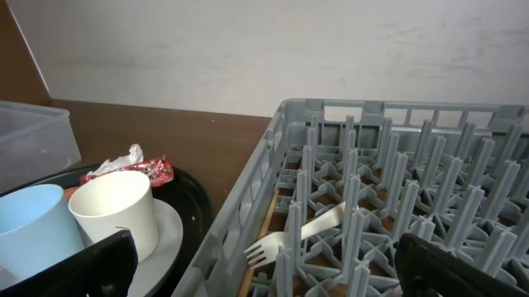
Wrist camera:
> how far in front of the tool tip is the square grey plastic dishwasher rack at pixel (368, 159), along the approach
Answer in inches. Number only.
12.7
> fingertips—the red shiny wrapper at pixel (157, 168) distance in inches? Number only.
15.0
> Exercise: find the lateral displacement from the fingertips to the square grey plastic dishwasher rack at pixel (368, 159). Answer in inches. Number only. Count right as positive.
6.8
